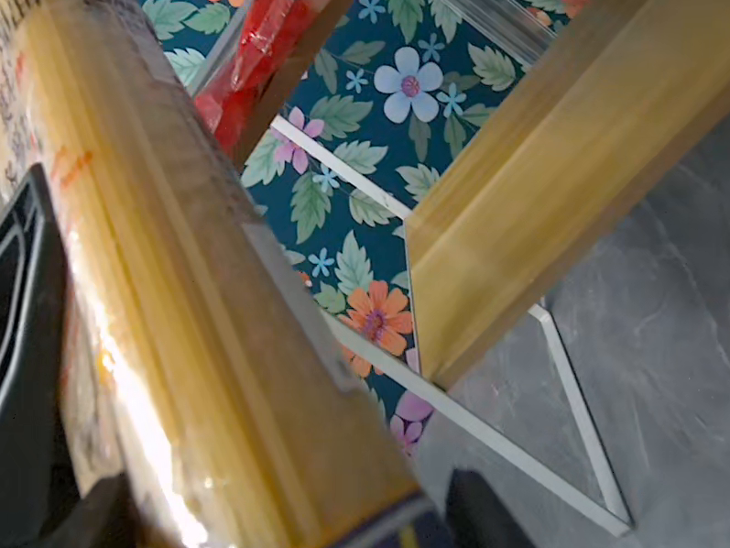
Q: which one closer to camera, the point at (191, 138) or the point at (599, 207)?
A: the point at (191, 138)
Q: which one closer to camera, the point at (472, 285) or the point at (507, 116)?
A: the point at (472, 285)
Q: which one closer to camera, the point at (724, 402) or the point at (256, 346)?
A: the point at (256, 346)
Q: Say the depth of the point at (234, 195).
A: 10.3 centimetres
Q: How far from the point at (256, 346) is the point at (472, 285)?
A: 33.0 centimetres
